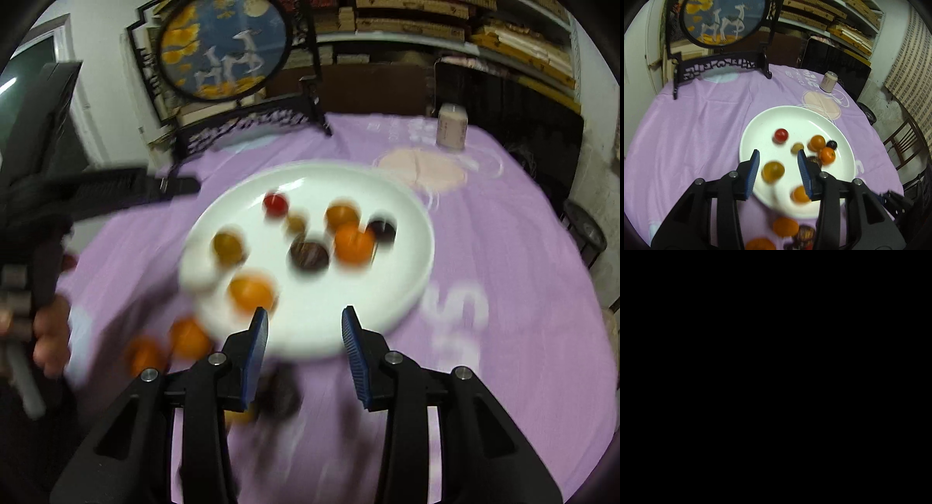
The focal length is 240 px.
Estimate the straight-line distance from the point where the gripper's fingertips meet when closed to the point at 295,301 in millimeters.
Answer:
79

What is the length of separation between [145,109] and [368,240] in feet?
5.120

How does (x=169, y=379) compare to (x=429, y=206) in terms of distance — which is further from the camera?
(x=429, y=206)

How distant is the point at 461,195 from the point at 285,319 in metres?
0.287

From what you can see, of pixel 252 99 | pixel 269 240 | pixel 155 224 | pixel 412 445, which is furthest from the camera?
pixel 252 99

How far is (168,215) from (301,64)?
1.113 m

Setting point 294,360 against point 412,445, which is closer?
point 412,445

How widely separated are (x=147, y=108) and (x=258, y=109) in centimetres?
114.6

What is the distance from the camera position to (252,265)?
0.242 meters

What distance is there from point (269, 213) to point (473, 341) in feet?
0.831

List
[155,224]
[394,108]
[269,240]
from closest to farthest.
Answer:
[269,240] → [155,224] → [394,108]

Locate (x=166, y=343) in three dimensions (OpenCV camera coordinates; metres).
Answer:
(-0.138, 0.088, 0.192)

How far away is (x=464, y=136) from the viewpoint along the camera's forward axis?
1.186 feet

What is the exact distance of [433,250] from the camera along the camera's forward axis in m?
0.186

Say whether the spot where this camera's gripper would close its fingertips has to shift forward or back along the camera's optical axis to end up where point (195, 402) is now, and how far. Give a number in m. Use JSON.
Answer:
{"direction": "back", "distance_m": 0.075}

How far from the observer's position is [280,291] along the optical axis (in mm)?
217

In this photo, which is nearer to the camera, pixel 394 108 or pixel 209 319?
pixel 209 319

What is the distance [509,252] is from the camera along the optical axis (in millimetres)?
202

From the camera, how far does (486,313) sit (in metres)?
0.167

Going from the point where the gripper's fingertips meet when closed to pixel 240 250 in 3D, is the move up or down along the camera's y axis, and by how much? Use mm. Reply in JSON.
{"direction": "up", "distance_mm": 39}

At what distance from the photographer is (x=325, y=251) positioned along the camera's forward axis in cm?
21.5

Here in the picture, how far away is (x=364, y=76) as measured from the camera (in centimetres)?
87.4

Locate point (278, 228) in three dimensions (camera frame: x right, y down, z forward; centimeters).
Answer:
(-3.3, -2.9, 27.6)

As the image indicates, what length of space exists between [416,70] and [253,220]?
1.102 metres

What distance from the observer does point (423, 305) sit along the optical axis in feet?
0.620

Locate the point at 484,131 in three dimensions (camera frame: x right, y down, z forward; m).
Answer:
(0.480, -0.329, 0.451)

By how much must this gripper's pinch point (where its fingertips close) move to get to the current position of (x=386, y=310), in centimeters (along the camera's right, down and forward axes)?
(5.8, 0.6, 3.8)
